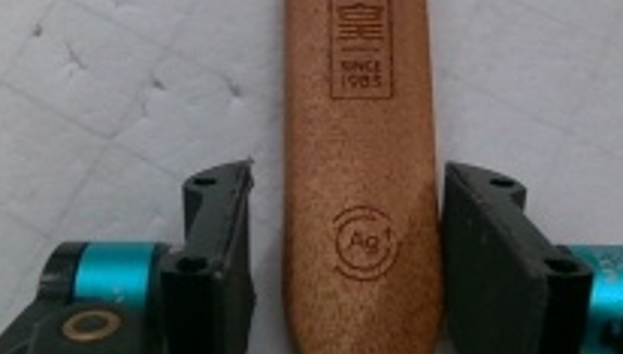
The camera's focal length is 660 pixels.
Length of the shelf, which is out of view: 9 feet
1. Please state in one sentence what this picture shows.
The picture shows a brown wooden object with engraved markings positioned between two black gripper fingers above a pale surface.
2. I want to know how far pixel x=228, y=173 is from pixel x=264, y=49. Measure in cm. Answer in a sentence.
Measured in 3D, the distance from pixel x=228, y=173 to pixel x=264, y=49 is 3 centimeters.
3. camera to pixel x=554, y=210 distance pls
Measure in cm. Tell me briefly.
The z-distance from the camera to pixel x=554, y=210 is 12 centimeters.
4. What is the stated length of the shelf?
9 feet
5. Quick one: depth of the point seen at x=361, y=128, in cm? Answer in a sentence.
The camera is separated from the point seen at x=361, y=128 by 11 centimeters.
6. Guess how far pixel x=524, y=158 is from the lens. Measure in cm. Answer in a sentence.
As far as I can tell, pixel x=524, y=158 is 12 centimeters from the camera.
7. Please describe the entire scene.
A brown, wood-like piece with a rounded lower end extends down from the top of the view and bears engraved markings, including a framed emblem and a circular symbol. Black gripper fingers with bright blue parts stand on either side of it. The background is a pale surface with faint lines and some small marks.
